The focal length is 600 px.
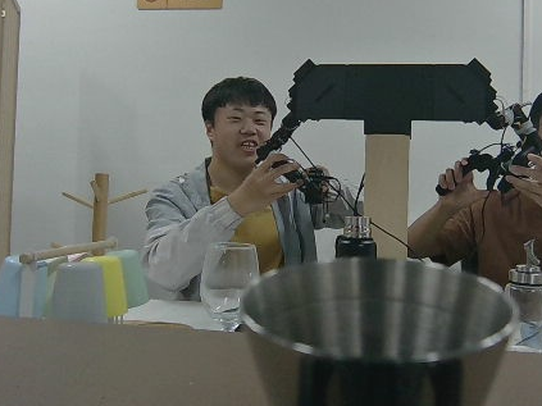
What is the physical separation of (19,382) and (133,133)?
232.3 cm

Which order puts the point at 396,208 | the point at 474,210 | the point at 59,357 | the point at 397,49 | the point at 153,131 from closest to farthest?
the point at 59,357 < the point at 396,208 < the point at 474,210 < the point at 397,49 < the point at 153,131

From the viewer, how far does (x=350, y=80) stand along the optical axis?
1.26 m

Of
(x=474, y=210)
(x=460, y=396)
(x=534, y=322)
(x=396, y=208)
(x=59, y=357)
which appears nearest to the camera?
(x=460, y=396)

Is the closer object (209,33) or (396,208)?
(396,208)

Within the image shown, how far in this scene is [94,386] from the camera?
0.51 meters

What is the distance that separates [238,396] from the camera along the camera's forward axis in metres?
0.48

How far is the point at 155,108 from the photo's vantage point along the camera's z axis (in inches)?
107.58

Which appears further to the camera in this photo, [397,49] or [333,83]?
[397,49]

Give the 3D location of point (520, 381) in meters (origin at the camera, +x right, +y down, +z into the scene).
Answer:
(0.224, 0.160, 0.527)

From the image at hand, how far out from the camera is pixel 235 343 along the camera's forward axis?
0.65 m

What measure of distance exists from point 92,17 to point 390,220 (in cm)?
207.8

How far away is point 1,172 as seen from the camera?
208.0 centimetres

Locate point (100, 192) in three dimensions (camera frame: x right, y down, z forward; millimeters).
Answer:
(-304, -19, 1094)

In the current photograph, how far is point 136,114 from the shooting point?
9.014 ft

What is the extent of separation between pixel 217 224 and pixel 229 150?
35.7 cm

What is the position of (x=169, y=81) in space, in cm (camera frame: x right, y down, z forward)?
(-45.8, -55.4, 272.0)

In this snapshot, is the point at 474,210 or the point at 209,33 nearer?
the point at 474,210

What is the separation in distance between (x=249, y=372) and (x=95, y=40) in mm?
2534

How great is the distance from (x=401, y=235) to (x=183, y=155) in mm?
1637

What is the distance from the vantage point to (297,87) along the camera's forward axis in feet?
4.24

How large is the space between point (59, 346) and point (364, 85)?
84.5 cm

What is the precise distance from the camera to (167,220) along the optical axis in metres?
1.50
